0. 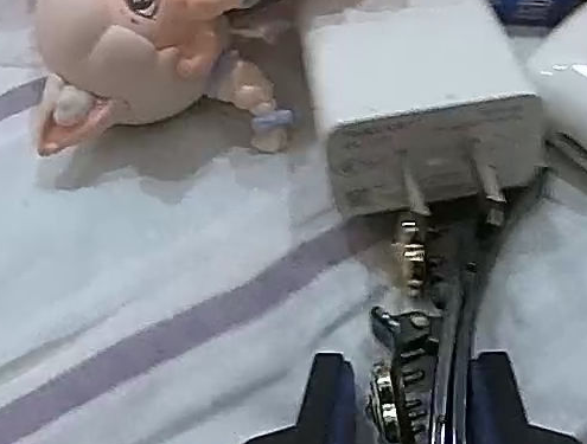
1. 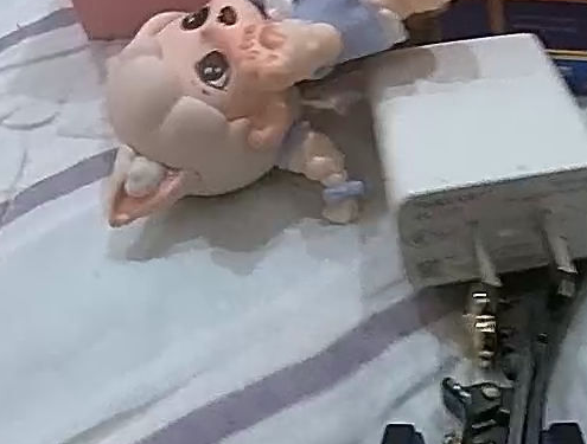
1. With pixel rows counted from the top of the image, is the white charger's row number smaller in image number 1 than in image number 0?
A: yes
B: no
B
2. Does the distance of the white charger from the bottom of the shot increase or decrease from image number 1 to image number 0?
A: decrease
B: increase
B
